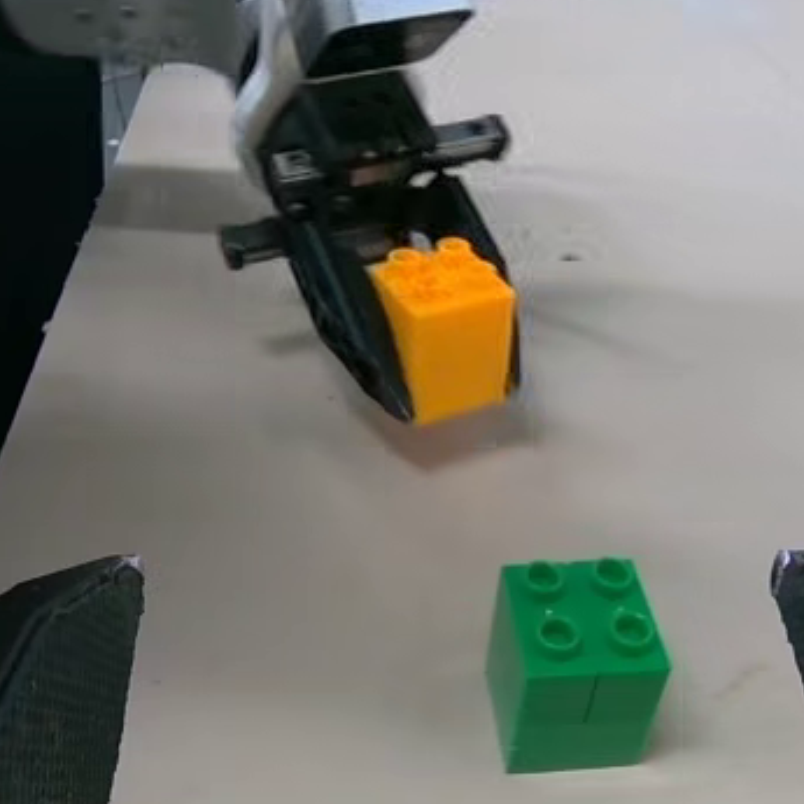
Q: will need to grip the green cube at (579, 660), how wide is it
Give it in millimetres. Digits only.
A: 39
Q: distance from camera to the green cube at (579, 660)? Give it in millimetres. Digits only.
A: 182
